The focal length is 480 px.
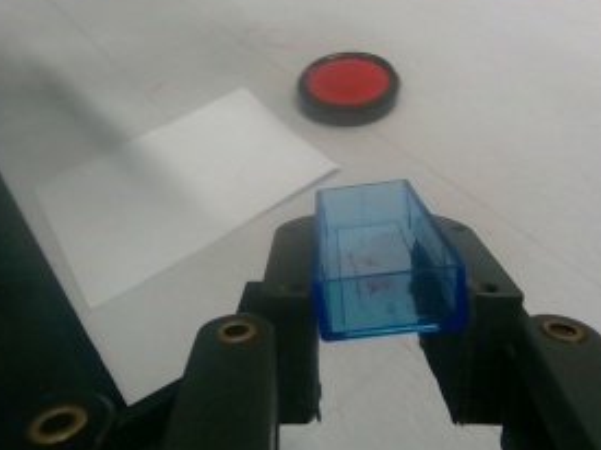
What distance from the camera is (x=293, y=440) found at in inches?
7.40

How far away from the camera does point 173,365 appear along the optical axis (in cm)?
21.4

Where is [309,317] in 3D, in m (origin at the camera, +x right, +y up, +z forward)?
(0.002, -0.015, 0.077)

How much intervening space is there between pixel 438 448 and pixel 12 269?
249mm

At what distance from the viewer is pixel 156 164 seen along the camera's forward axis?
300 mm

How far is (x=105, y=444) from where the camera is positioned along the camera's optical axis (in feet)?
0.19

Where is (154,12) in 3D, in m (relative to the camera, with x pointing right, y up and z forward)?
(-0.130, 0.191, 0.432)

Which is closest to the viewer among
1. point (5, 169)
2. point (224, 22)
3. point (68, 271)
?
point (68, 271)

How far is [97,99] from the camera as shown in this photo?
35.2cm

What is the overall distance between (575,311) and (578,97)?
0.17 m

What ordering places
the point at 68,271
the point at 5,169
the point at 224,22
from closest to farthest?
the point at 68,271 → the point at 5,169 → the point at 224,22

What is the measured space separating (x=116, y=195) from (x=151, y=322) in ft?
0.30

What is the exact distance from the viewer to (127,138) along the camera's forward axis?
0.32 m

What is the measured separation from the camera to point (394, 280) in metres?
0.08

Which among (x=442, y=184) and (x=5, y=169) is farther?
(x=5, y=169)

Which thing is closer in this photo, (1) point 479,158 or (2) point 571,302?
(2) point 571,302

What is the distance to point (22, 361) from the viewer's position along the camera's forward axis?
24.1 cm

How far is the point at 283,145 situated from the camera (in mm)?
301

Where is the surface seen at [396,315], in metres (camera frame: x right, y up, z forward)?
(0.016, -0.015, 0.077)

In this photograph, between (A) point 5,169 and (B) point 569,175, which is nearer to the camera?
(B) point 569,175

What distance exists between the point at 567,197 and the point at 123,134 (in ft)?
0.91

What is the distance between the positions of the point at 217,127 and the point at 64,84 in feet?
0.46

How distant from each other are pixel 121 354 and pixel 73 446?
177 millimetres
